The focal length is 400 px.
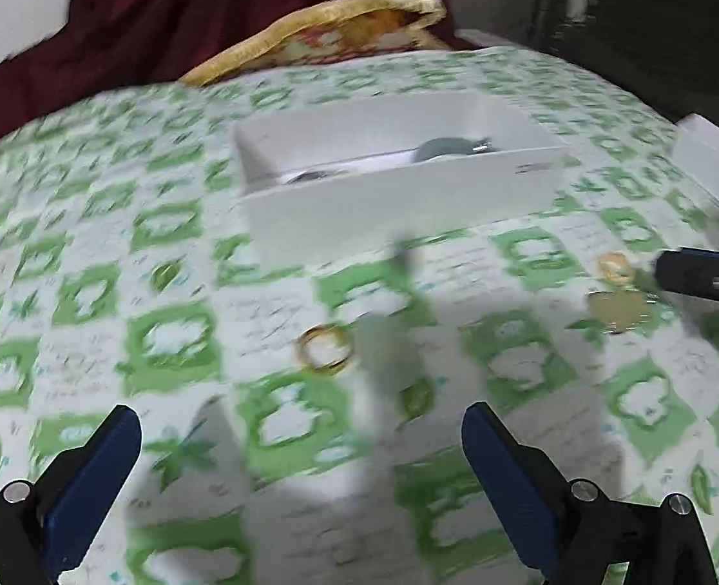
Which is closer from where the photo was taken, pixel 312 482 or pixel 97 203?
pixel 312 482

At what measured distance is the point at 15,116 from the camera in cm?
30.1

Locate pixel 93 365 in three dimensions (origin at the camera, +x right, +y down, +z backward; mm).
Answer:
(-117, 33, -145)

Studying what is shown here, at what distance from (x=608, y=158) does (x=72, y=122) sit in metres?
0.56

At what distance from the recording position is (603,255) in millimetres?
200

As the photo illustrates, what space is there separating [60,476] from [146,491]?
0.06m

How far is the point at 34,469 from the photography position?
0.11 meters

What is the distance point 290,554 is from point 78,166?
369 mm

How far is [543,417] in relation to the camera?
0.448 feet

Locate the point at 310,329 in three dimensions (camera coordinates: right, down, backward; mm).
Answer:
(-20, 16, -166)

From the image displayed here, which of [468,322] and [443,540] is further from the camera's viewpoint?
[468,322]

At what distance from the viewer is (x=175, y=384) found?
0.14 meters

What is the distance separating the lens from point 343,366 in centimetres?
15.4

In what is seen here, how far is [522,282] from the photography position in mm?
185

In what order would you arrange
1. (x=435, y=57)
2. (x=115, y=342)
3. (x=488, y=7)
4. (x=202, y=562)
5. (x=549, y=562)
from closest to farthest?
(x=549, y=562) → (x=202, y=562) → (x=115, y=342) → (x=435, y=57) → (x=488, y=7)

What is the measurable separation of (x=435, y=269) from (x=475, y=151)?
131 mm

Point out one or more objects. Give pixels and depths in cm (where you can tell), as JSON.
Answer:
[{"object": "round gold pendant", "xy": [616, 309], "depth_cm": 17.3}, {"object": "gold ring", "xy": [326, 348]}, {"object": "cream ring", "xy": [613, 266]}, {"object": "open white box", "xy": [398, 181], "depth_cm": 17.7}, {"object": "table", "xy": [526, 439]}]

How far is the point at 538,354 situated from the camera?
157 millimetres
